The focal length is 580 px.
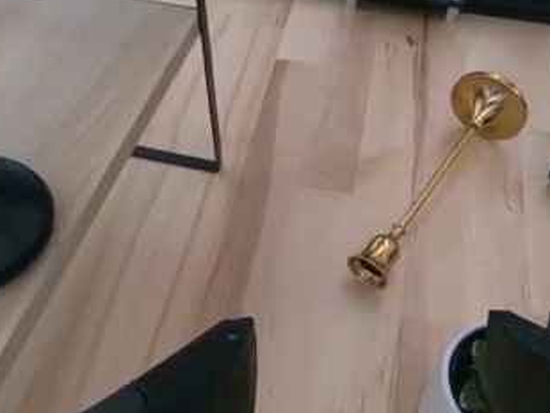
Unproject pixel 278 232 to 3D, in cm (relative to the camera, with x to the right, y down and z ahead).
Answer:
(0.4, 2.0, 43.7)

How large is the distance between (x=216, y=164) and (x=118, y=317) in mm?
147

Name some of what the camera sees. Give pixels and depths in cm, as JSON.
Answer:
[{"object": "raised wooden shelf", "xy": [54, 75], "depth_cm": 32.4}]

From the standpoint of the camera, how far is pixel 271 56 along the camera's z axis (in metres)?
0.565

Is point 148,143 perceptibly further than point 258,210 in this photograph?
Yes

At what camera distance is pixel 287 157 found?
0.484 metres

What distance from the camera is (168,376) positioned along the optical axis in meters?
0.077

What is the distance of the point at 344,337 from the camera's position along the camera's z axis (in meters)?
0.385

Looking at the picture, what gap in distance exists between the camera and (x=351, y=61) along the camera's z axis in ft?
1.839

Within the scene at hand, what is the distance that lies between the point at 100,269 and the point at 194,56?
0.786 feet

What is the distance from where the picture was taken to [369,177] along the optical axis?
1.547 feet

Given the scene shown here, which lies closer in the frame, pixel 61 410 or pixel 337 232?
pixel 61 410

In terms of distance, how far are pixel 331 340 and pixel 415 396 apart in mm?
65

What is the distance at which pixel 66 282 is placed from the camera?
1.350 ft

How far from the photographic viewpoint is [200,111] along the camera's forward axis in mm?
517

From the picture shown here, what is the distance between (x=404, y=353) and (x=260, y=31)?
14.13 inches

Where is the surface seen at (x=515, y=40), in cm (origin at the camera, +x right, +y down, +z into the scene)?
(24.9, -17.2, 58.5)

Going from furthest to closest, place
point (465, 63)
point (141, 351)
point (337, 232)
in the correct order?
1. point (465, 63)
2. point (337, 232)
3. point (141, 351)
